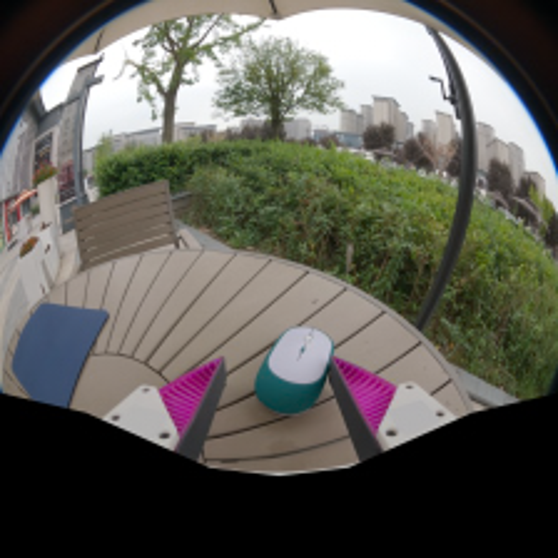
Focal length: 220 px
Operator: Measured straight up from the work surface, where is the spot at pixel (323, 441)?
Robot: It's 0.0 centimeters up.
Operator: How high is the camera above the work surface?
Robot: It's 18.9 centimeters up.
